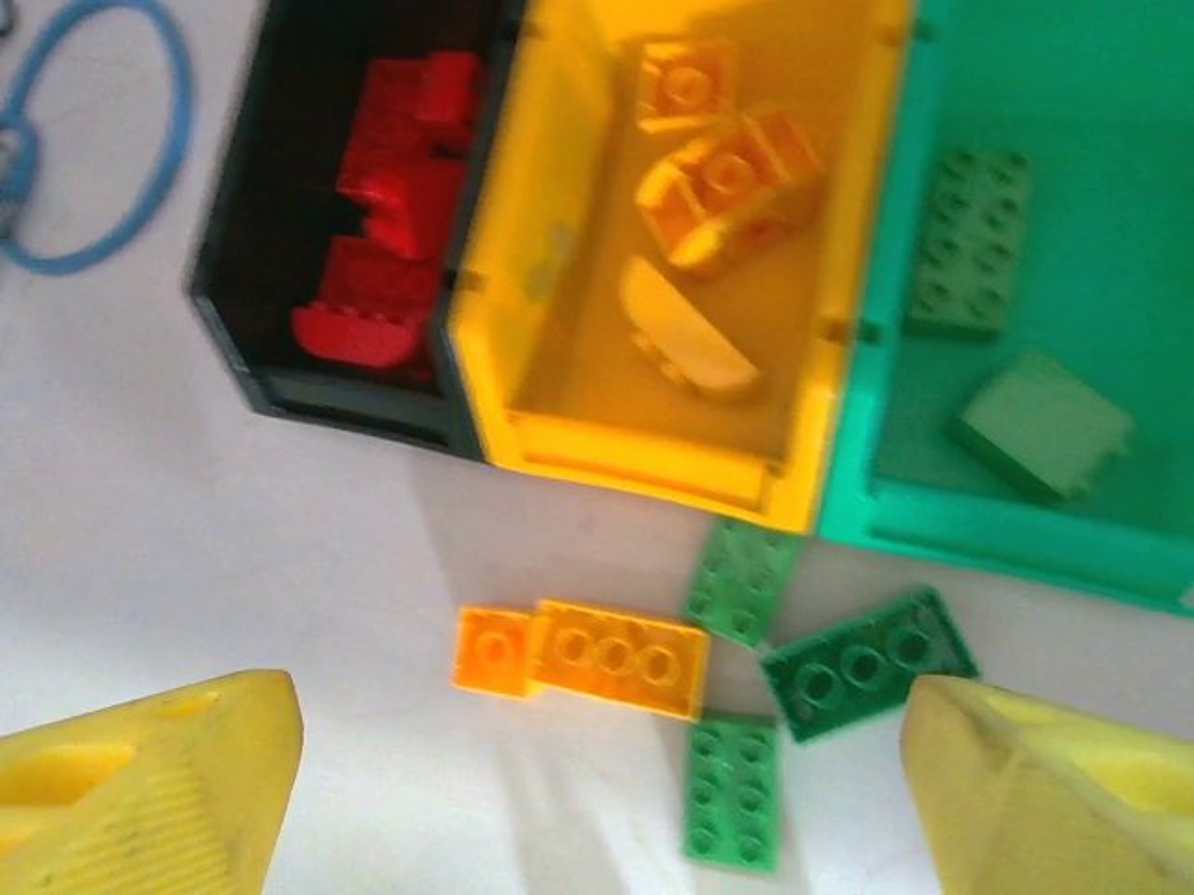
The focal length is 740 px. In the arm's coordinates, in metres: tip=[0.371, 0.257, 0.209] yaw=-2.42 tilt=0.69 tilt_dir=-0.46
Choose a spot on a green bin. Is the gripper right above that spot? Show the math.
Green bin: at (898, 517)
Going straight down, the gripper lands at: (745, 620)
Gap right in the image ~ 0.050 m
Gap up in the image ~ 0.034 m
Image right, in the arm's axes = (cos(yaw), sin(yaw)) = (cos(-2.42), sin(-2.42)) = (-0.751, -0.661)
Image up, in the arm's axes = (-sin(yaw), cos(yaw)) = (0.661, -0.751)
Move = gap right * image right + gap up * image up = 0.050 * (-0.751, -0.661) + 0.034 * (0.661, -0.751) = (-0.015, -0.059) m
Target = tip + move = (0.371, 0.257) + (-0.015, -0.059) = (0.356, 0.198) m
Length of the move = sqrt((-0.015)**2 + (-0.059)**2) = 0.061 m
Lined up (within 0.02 m)? 0.061 >= 0.02, so no
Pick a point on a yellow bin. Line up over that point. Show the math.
Yellow bin: at (635, 461)
Going straight down, the gripper lands at: (745, 620)
Gap right in the image ~ -0.034 m
Gap up in the image ~ 0.054 m
Image right, in the arm's axes = (cos(yaw), sin(yaw)) = (cos(-2.42), sin(-2.42)) = (-0.751, -0.661)
Image up, in the arm's axes = (-sin(yaw), cos(yaw)) = (0.661, -0.751)
Move = gap right * image right + gap up * image up = -0.034 * (-0.751, -0.661) + 0.054 * (0.661, -0.751) = (0.061, -0.018) m
Target = tip + move = (0.371, 0.257) + (0.061, -0.018) = (0.432, 0.239) m
Length of the move = sqrt(0.061**2 + (-0.018)**2) = 0.064 m
Lined up before moving (within 0.02 m)? 0.064 >= 0.02, so no
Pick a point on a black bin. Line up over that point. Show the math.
Black bin: at (336, 394)
Going straight down, the gripper lands at: (745, 620)
Gap right in the image ~ -0.159 m
Gap up in the image ~ 0.086 m
Image right, in the arm's axes = (cos(yaw), sin(yaw)) = (cos(-2.42), sin(-2.42)) = (-0.751, -0.661)
Image up, in the arm's axes = (-sin(yaw), cos(yaw)) = (0.661, -0.751)
Move = gap right * image right + gap up * image up = -0.159 * (-0.751, -0.661) + 0.086 * (0.661, -0.751) = (0.176, 0.041) m
Target = tip + move = (0.371, 0.257) + (0.176, 0.041) = (0.547, 0.298) m
Length of the move = sqrt(0.176**2 + 0.041**2) = 0.181 m
Lined up before moving (within 0.02 m)? 0.181 >= 0.02, so no
